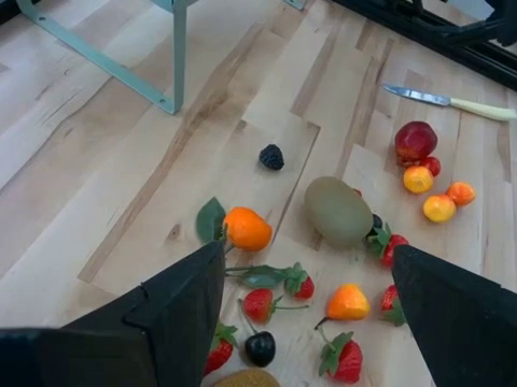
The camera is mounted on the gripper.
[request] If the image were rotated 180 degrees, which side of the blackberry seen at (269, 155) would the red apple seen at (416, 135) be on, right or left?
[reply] Left.
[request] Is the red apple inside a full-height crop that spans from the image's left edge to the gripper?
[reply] No.
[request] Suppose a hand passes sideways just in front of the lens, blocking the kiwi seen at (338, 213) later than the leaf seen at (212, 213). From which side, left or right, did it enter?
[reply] Left.
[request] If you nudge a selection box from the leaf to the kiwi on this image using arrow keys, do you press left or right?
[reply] Right.
